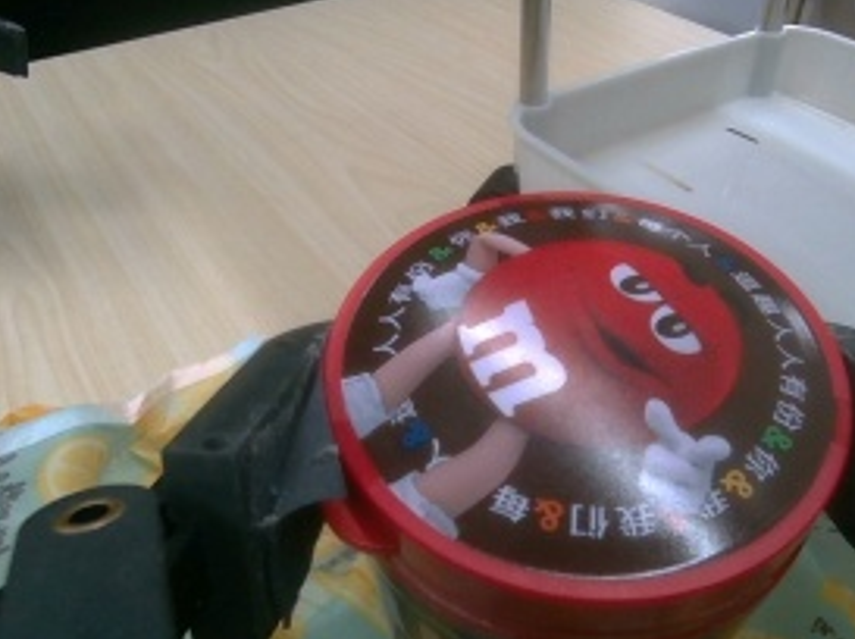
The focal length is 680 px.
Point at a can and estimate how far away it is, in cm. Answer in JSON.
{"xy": [590, 402], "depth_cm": 7.7}
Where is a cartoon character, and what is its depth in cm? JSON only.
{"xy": [590, 339], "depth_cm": 8.3}
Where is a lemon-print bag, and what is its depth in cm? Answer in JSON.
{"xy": [825, 637], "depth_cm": 16.3}
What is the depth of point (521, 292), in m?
0.09
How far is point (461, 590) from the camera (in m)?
0.07
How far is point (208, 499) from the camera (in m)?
0.07
